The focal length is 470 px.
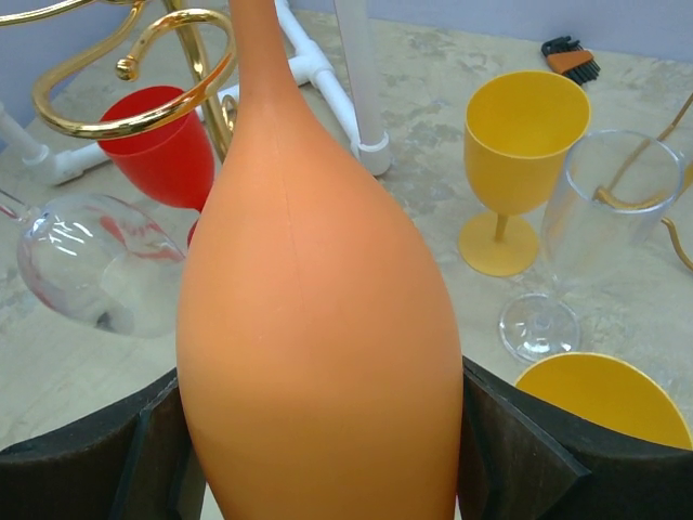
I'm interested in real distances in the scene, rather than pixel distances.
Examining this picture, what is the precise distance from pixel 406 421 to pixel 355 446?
0.44 inches

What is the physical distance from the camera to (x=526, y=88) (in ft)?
1.134

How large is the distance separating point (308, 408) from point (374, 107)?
39.8cm

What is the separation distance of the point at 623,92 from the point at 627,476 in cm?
59.6

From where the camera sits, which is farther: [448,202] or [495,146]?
[448,202]

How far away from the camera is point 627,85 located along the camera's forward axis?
1.765ft

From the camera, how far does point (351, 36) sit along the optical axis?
1.240ft

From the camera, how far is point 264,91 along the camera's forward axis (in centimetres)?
9.1

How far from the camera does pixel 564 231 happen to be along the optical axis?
26.2cm

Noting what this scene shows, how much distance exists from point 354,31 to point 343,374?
1.155 feet

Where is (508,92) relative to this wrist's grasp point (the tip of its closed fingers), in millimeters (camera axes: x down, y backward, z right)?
(-151, -200, 123)

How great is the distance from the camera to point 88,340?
473 millimetres

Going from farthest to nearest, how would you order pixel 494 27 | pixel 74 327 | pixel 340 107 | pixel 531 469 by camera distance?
pixel 494 27
pixel 340 107
pixel 74 327
pixel 531 469

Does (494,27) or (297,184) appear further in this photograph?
(494,27)

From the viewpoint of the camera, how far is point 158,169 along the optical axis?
37.5 centimetres

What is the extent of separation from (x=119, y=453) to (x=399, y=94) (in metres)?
0.574

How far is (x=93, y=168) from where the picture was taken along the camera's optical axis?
1.975ft

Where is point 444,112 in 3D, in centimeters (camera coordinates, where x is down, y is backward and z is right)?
(-17.5, -56.0, 11.6)

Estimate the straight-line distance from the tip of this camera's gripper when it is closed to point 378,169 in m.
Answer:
0.381

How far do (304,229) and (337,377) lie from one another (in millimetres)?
28

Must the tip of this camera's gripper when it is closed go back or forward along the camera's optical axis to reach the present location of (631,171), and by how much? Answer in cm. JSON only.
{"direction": "forward", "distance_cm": 10.5}

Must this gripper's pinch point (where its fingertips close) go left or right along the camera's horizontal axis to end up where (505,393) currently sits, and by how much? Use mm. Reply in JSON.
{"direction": "right", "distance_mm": 38}

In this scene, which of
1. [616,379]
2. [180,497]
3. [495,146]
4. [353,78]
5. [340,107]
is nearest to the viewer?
[180,497]

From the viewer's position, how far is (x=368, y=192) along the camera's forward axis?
3.74 inches

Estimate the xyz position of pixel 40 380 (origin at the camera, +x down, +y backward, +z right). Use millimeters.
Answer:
(120, -458, -306)

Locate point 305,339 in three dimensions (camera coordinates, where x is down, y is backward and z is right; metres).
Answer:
(0.014, -0.085, -0.007)
